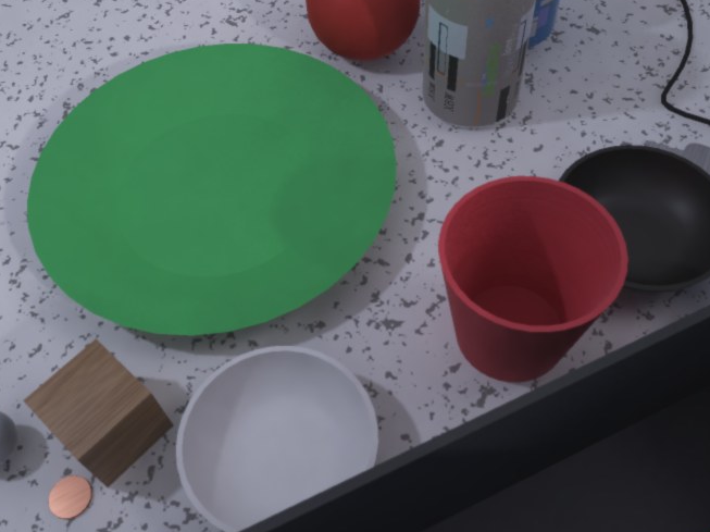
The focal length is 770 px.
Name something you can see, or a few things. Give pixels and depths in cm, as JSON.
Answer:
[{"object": "cup", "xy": [527, 272], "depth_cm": 43.7}, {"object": "coin", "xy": [70, 497], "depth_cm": 39.8}]

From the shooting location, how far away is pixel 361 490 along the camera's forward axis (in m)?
0.279

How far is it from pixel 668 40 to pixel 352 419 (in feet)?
1.201

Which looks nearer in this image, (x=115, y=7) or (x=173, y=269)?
(x=173, y=269)

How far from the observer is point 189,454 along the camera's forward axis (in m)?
0.387

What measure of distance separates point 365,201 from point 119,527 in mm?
226

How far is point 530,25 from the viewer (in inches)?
18.32

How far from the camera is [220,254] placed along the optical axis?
47.1cm

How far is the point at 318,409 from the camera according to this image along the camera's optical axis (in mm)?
413

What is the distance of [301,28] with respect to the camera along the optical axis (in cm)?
58.2

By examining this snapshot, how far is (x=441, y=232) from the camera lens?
0.373 meters

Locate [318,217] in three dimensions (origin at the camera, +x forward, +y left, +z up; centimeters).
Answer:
(48.1, 2.3, 3.0)

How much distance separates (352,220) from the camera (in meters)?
0.466

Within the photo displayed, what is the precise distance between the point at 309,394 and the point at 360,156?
0.162 metres

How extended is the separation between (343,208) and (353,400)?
130 mm

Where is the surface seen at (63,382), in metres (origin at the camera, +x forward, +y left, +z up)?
(0.385, 0.145, -0.058)

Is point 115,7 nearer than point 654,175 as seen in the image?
No
